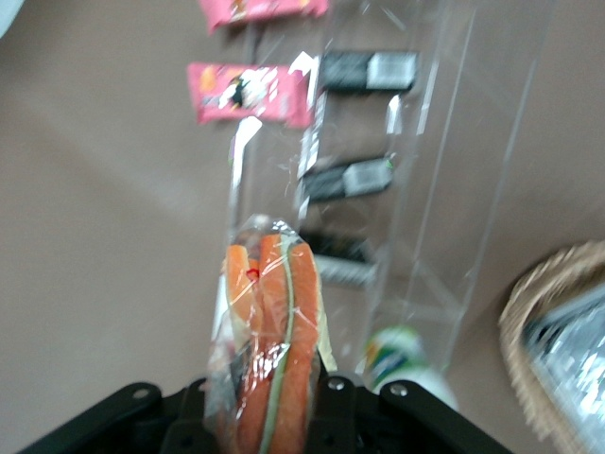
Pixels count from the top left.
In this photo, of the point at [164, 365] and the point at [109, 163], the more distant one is the point at [164, 365].
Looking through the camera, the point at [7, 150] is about 0.448 meters away.
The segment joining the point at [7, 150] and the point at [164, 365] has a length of 0.344 meters.
